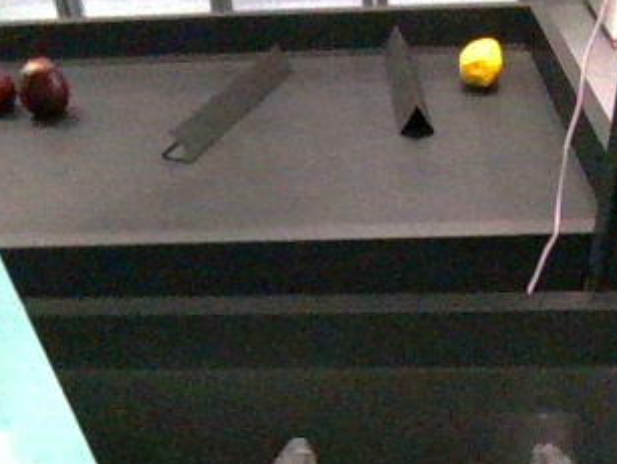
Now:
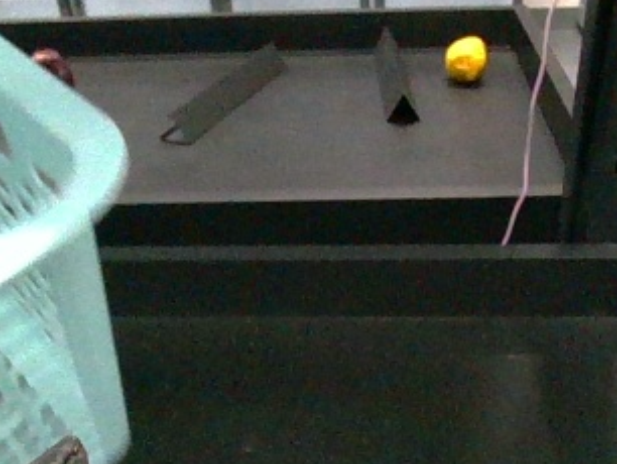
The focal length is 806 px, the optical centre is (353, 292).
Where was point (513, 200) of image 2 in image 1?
[543, 239]
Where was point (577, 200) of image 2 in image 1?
[611, 240]
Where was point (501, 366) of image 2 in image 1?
[534, 427]
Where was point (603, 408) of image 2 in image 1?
out of view
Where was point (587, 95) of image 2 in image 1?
out of view
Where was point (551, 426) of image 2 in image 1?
out of view
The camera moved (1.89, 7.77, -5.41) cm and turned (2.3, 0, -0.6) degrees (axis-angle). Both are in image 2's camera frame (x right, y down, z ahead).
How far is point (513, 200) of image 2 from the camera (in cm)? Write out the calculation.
Match in image 1: (543, 239)
Lens distortion: small
Without the rotation = (543, 239) rotated by (-2.3, 0, 0.6) degrees = (543, 273)
Parallax in y = 273 − 200 = 73 px
Pixels from centre = 273 − 292 = -19 px
Depth = (focal length × move down − pixels from centre × move ahead) / parallax = (806 × 7.77 − (-19) × (-5.41)) / 73 = (6262.62 − 102.79) / 73 = 6159.83 / 73 = 84.4 cm
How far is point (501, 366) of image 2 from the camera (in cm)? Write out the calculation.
Match in image 1: (534, 427)
Lens distortion: small
Without the rotation = (534, 427) rotated by (-2.3, 0, 0.6) degrees = (534, 462)
Parallax in y = 462 − 366 = 96 px
Pixels from centre = 462 − 292 = 170 px
Depth = (focal length × move down − pixels from centre × move ahead) / parallax = (806 × 7.77 − 170 × (-5.41)) / 96 = (6262.62 − (-919.7)) / 96 = 7182.32 / 96 = 74.8 cm
